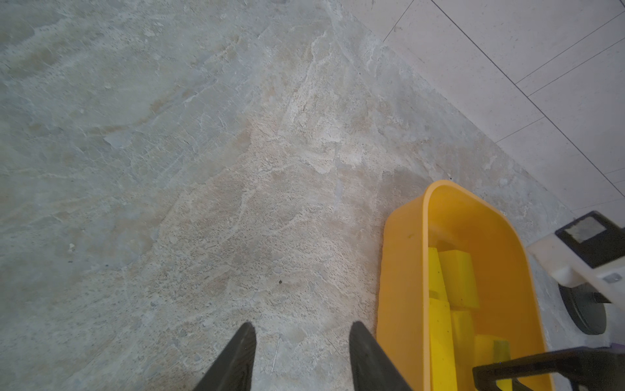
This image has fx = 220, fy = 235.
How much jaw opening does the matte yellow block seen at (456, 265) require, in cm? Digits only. 3.6
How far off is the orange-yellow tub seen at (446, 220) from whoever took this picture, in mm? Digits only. 269
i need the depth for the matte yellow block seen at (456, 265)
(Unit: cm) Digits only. 24.1
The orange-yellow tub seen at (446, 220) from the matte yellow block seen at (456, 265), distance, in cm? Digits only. 5.3
